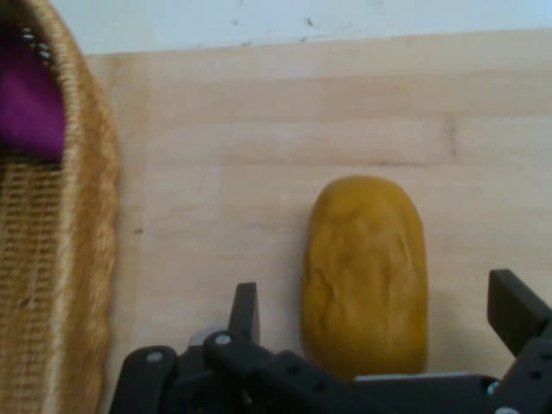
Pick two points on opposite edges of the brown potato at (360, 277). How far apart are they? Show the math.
True span ~ 4.8 cm
Edge pixels: (302, 277), (427, 277)
Span in pixels = 427 - 302 = 125 px
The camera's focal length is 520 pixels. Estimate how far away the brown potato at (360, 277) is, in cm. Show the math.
Depth = focal length * true span / span in pixels = 520 * 4.8 / 125 = 20.0 cm
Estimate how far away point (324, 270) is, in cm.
20.3
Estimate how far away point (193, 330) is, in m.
0.263
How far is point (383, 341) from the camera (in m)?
0.190
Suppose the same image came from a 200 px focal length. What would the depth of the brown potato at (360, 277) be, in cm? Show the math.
Depth = focal length * true span / span in pixels = 200 * 4.8 / 125 = 7.7 cm
